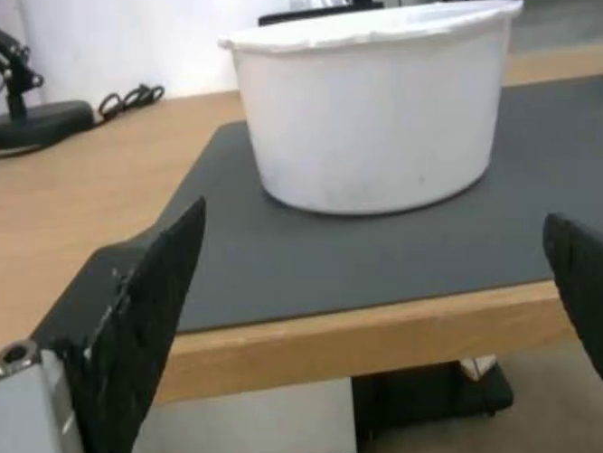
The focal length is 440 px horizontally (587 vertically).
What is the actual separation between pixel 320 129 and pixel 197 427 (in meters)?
0.946

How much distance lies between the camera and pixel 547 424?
1136mm

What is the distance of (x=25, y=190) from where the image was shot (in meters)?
0.467

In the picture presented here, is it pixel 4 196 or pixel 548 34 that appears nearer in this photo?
pixel 4 196

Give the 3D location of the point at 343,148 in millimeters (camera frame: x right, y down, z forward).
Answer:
(27, -37, 275)

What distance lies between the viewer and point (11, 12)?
769 millimetres

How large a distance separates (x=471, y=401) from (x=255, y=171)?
0.999 m

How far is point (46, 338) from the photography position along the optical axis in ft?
0.281

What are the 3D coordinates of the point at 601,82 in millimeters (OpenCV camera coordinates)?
(385, -138, 527)

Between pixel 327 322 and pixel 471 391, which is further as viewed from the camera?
pixel 471 391

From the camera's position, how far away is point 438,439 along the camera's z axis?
3.797 feet

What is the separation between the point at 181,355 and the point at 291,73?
0.136 m

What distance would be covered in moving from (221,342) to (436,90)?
16.6 cm

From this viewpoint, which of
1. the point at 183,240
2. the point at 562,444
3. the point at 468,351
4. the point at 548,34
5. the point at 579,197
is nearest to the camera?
the point at 183,240

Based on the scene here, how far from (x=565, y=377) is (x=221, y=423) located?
3.307 ft

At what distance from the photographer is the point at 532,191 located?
0.297 m

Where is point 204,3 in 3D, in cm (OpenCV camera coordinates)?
(-16.9, -29.8, 79.4)

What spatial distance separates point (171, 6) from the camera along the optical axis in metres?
0.796

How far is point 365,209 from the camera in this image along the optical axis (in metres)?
0.292

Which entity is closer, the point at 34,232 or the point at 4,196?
the point at 34,232

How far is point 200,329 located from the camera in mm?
230

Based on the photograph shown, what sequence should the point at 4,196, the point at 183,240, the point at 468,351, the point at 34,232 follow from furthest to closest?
the point at 4,196, the point at 34,232, the point at 468,351, the point at 183,240
